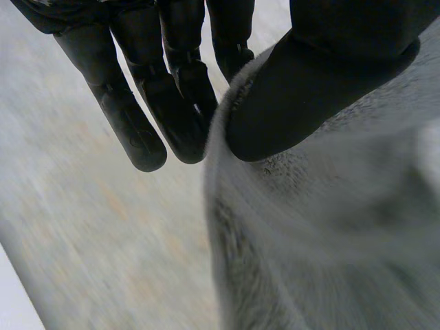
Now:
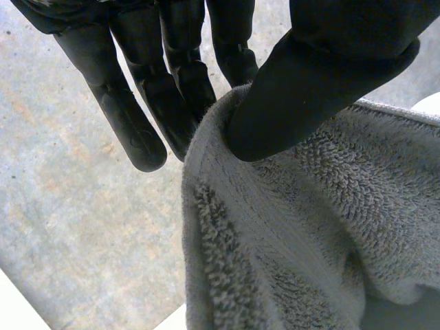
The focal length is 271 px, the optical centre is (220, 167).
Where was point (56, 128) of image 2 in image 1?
[148, 222]
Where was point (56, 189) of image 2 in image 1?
[150, 296]
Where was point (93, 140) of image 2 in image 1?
[188, 231]
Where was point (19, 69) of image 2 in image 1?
[113, 164]
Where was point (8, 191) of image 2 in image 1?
[100, 302]
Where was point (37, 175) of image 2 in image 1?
[130, 280]
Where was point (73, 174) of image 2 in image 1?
[168, 276]
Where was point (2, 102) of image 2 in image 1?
[97, 200]
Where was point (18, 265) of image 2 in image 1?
out of view
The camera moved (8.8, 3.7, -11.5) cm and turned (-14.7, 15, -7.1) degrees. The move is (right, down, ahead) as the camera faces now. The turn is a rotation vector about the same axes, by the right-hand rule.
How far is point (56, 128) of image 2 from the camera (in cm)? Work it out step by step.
Same point in image 1: (148, 222)
Lens distortion: small
Corrected for the turn = (148, 222) rotated by (14.7, -15, 7.1) degrees = (63, 139)
Shift in y = 139 − 128 = 11 px
Pixels from centre = 139 − 167 = -28 px
Depth = (focal length × move down − pixels from centre × move ahead) / shift = (271 × 3.7 − (-28) × (-11.5)) / 11 = (1002.7 − 322) / 11 = 680.7 / 11 = 61.9 cm
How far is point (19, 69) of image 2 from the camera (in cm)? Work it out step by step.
Same point in image 1: (113, 164)
Lens distortion: small
Corrected for the turn = (113, 164) rotated by (14.7, -15, 7.1) degrees = (17, 65)
Shift in y = 65 − 69 = -4 px, too small to triangulate
Depth by eye ≈ 59.7 cm
